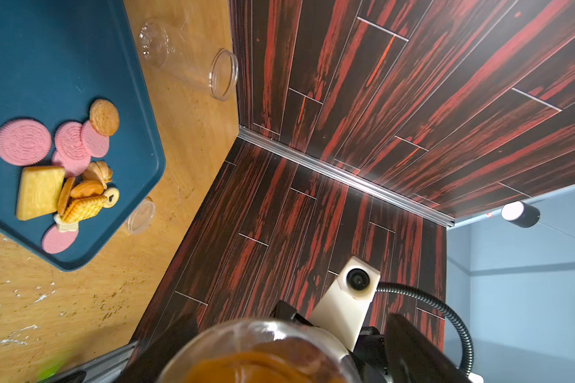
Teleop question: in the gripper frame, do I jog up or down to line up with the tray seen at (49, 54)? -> up
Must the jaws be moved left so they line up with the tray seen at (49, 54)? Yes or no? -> yes
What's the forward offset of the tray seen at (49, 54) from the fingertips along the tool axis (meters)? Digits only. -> 0.185
